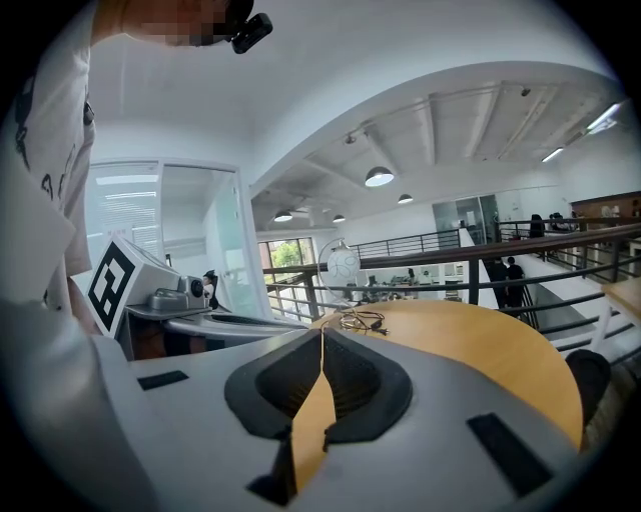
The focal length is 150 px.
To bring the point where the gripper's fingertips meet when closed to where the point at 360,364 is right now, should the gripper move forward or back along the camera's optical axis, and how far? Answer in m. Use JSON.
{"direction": "back", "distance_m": 0.043}

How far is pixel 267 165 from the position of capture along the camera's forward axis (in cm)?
154.7

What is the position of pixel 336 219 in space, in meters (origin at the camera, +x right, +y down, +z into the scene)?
(0.566, -1.383, 5.738)

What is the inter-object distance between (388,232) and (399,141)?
3.233m

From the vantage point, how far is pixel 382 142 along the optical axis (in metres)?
3.204

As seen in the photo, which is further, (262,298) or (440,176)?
(440,176)

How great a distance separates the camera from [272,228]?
437.3 centimetres

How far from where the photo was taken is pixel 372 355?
0.204 feet

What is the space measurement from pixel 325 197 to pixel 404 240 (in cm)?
336.0

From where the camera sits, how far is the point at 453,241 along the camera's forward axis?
172.86 inches

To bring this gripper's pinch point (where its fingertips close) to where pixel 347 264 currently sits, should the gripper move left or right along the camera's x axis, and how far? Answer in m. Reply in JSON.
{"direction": "right", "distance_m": 0.102}

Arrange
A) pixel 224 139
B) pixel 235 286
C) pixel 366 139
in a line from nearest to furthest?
1. pixel 224 139
2. pixel 235 286
3. pixel 366 139

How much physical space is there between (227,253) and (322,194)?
3.821 m

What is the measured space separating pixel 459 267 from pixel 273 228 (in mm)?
6556

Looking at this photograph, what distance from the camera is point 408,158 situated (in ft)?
12.651

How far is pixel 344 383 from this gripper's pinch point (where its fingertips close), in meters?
0.046

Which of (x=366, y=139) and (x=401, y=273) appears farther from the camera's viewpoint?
(x=401, y=273)

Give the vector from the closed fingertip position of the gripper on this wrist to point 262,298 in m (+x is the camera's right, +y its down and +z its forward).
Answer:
(-0.714, 0.483, 1.655)

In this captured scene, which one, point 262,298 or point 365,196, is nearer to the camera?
point 262,298

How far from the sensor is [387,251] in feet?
18.609

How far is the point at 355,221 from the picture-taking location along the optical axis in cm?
603.0

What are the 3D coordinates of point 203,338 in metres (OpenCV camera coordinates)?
(-0.071, 0.050, 0.071)

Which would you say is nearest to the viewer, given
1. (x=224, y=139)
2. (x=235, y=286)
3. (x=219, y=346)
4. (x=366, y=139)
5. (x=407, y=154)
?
(x=219, y=346)

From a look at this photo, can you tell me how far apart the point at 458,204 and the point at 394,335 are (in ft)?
20.431

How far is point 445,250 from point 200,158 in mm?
2434

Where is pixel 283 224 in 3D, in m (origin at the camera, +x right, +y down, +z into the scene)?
(-1.169, -0.960, 4.595)

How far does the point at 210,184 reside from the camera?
168.2 centimetres
